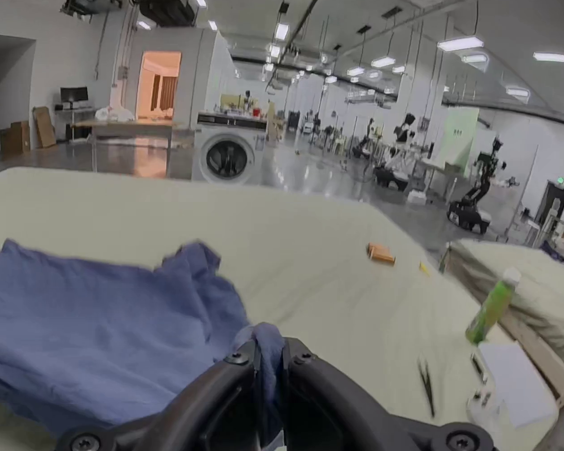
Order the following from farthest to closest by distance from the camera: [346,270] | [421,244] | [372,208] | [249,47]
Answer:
[249,47], [421,244], [372,208], [346,270]

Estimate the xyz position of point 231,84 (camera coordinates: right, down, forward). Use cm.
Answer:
(-159.7, -450.2, 726.4)

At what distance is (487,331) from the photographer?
1.326 ft

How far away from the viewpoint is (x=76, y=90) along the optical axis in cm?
401.4

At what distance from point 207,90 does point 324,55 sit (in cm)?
414.8

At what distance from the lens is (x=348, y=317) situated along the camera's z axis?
18.08 inches

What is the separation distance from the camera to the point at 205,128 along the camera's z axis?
6.361 feet

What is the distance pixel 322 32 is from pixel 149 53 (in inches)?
218.91

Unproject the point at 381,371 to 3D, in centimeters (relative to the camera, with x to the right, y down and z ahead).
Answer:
(16.2, 23.4, 34.7)

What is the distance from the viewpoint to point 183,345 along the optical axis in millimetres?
338

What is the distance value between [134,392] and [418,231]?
3.155m

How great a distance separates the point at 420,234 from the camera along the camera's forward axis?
8.864 ft

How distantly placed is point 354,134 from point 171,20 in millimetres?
6383

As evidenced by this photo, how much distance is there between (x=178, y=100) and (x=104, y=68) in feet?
7.384

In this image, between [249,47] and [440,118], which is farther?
[249,47]

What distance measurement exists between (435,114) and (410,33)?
263.0 cm

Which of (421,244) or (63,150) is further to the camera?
(63,150)

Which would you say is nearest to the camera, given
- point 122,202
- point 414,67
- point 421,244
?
point 122,202

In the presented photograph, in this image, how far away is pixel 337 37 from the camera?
7128 mm

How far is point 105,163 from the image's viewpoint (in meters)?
3.182

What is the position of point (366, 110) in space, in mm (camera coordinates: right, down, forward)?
(2742, -3753, 7518)

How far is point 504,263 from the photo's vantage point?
1.168m

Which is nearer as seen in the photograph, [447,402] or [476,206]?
[447,402]
